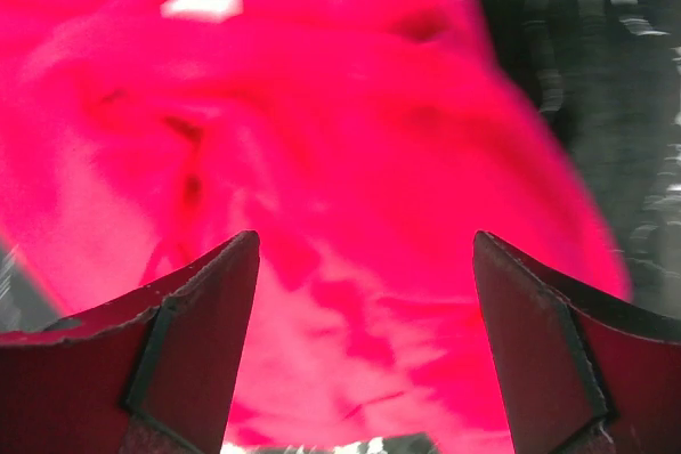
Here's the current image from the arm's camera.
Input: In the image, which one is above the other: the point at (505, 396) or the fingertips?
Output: the fingertips
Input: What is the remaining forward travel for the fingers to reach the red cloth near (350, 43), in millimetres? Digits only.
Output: 72
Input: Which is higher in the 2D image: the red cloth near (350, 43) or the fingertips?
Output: the red cloth near (350, 43)
